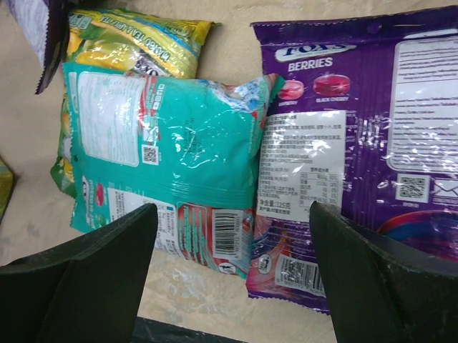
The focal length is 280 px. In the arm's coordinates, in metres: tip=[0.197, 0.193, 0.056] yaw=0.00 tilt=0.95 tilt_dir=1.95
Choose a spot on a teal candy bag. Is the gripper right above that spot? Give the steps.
Teal candy bag: at (172, 143)
Going straight down, the gripper lands at: (247, 205)
Gap right in the picture ~ -0.040 m
Gap up in the picture ~ 0.037 m
Picture right, in the arm's axes = (cos(yaw), sin(yaw)) = (cos(0.00), sin(0.00)) = (1.000, 0.000)
Picture up, in the arm's axes = (-sin(yaw), cos(yaw)) = (0.000, 1.000)
Move = gap right * picture right + gap up * picture up = -0.040 * (1.000, 0.000) + 0.037 * (0.000, 1.000) = (-0.040, 0.037) m
Target = tip + move = (0.197, 0.193) + (-0.040, 0.037) = (0.157, 0.230) m
Distance to move = sqrt((-0.040)**2 + 0.037**2) = 0.054 m
Lined up (within 0.02 m)? 0.054 >= 0.02, so no
